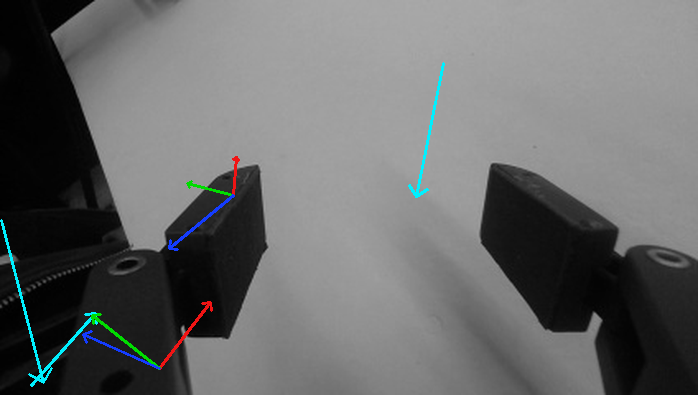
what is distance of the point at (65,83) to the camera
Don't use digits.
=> thirty-eight centimetres
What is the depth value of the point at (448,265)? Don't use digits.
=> fourteen centimetres
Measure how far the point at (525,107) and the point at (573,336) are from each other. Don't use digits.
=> ten centimetres
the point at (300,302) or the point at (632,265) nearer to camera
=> the point at (632,265)
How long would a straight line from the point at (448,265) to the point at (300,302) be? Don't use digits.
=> seven centimetres
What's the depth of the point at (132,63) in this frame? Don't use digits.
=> thirty-three centimetres
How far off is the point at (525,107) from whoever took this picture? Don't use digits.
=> seventeen centimetres
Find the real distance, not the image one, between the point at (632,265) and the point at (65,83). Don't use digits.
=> fifty centimetres
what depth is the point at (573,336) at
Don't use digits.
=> twelve centimetres
